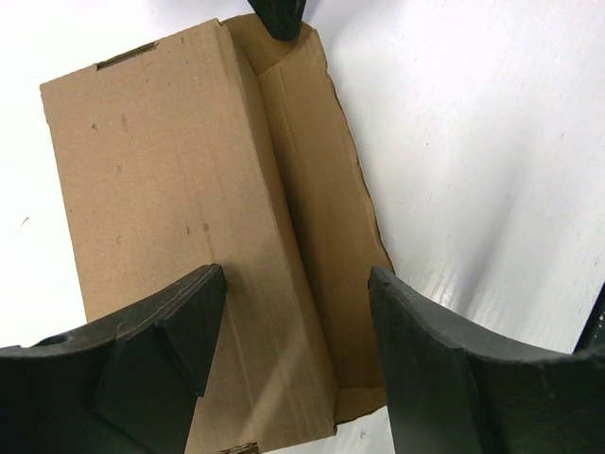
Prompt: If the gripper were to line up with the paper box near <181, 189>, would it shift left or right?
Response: left

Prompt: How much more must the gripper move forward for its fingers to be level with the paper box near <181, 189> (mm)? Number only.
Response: 30

